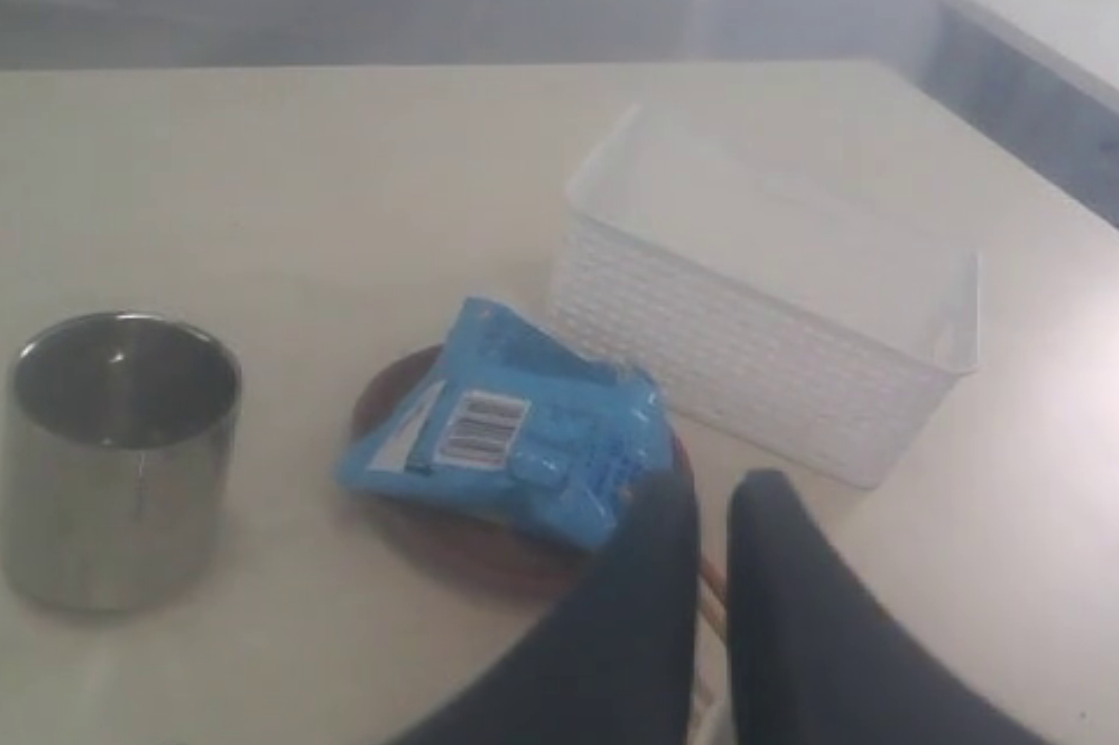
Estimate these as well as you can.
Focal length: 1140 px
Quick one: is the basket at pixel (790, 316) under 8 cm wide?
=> No.
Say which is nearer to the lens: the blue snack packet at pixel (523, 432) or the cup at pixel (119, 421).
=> The cup.
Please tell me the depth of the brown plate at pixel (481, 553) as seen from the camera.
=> Roughly 44.8 cm.
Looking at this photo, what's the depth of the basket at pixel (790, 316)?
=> Roughly 53.6 cm.
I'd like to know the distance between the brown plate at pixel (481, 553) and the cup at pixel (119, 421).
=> Roughly 13.8 cm.
